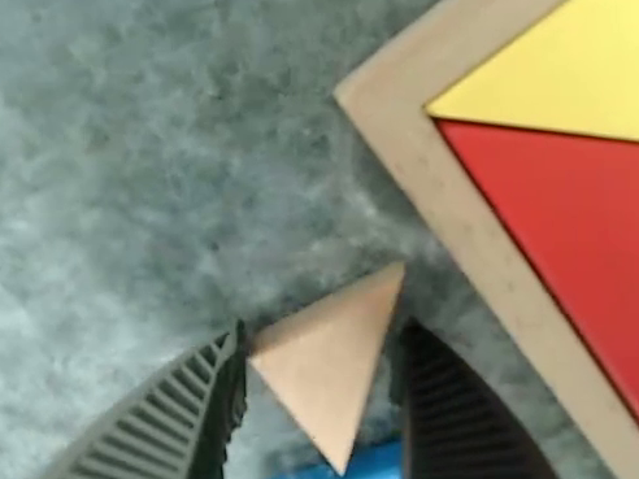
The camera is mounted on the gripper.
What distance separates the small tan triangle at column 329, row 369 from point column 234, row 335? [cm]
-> 1.8 centimeters.
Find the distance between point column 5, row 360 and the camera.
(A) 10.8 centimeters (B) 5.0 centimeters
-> (A) 10.8 centimeters
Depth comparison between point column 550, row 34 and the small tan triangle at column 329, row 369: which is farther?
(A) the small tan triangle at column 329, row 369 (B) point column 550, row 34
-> (A) the small tan triangle at column 329, row 369
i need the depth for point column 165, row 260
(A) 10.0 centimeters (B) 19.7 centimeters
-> (A) 10.0 centimeters
